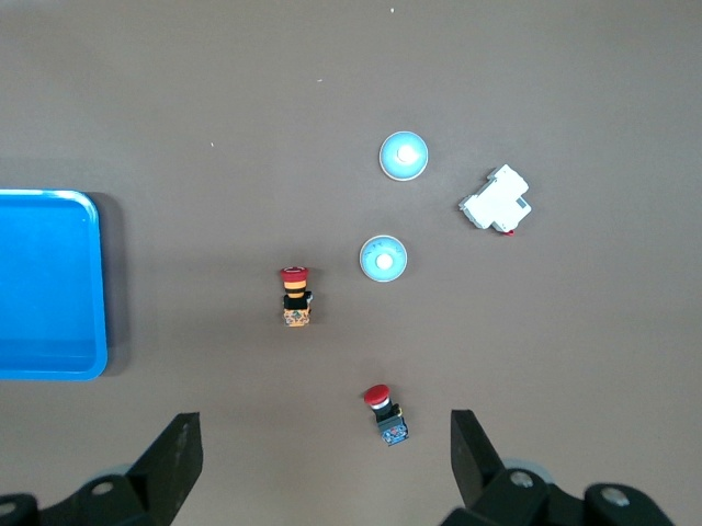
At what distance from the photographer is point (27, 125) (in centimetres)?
57.1

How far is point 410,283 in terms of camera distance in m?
0.59

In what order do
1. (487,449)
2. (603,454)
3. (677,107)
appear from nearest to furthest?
(487,449), (677,107), (603,454)

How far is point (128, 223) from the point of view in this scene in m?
0.59

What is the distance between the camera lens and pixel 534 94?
55.3 centimetres

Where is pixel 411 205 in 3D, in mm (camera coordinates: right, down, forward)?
(79, -81, 577)

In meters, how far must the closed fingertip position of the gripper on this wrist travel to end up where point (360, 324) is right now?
0.44

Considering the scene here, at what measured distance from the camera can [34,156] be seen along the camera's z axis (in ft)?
1.89

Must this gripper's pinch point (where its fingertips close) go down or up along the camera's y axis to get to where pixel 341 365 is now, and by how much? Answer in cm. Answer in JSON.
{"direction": "down", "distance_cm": 8.5}

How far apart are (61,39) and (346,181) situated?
41.9 centimetres

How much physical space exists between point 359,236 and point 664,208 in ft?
1.36

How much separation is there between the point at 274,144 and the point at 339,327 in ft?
0.88

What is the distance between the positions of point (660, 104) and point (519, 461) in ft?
1.74

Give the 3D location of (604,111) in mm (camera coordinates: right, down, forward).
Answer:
(331, -202, 553)

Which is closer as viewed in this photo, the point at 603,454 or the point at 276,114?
the point at 276,114

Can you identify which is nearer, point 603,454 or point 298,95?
point 298,95

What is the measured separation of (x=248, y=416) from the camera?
2.042ft

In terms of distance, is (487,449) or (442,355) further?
(442,355)

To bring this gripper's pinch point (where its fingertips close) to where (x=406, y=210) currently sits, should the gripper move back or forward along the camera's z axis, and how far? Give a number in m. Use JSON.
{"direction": "forward", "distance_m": 0.414}

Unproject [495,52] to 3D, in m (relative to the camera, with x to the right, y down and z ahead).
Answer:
(0.184, -0.277, 0.547)

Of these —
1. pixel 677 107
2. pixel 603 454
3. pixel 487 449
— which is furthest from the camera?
pixel 603 454

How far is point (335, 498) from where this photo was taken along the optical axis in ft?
2.09

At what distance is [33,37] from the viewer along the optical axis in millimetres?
557

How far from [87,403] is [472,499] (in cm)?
67.8

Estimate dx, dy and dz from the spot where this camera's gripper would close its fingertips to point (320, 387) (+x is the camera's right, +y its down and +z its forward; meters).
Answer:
(-0.036, 0.118, 0.450)

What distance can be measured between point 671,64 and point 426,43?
31.7 cm

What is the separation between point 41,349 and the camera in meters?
0.61
